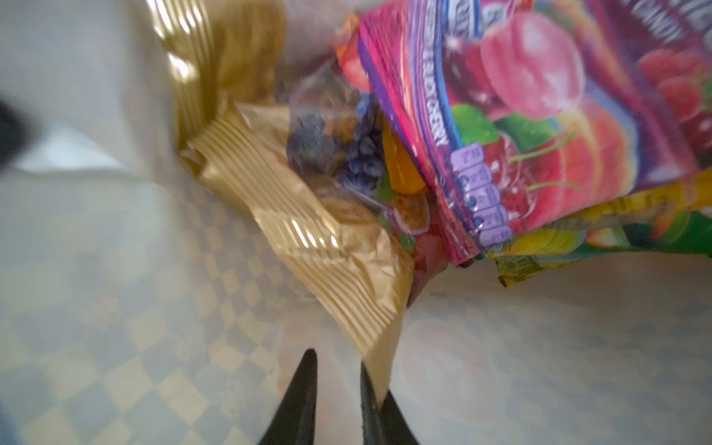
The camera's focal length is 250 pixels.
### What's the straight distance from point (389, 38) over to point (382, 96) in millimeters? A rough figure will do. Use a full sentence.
The straight-line distance between point (389, 38) and point (382, 96) is 21 mm.

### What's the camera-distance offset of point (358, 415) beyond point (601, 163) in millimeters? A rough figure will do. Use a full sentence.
The front-to-back separation from point (601, 163) back to point (358, 415) is 105 mm.

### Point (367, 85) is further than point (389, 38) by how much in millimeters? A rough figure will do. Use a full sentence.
How much farther point (367, 85) is than point (389, 38) from the camera: 22 mm.

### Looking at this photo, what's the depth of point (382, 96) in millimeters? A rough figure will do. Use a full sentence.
The estimated depth of point (382, 96) from the camera is 117 mm.

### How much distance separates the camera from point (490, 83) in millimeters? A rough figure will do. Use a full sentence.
The range from the camera to point (490, 83) is 99 mm.

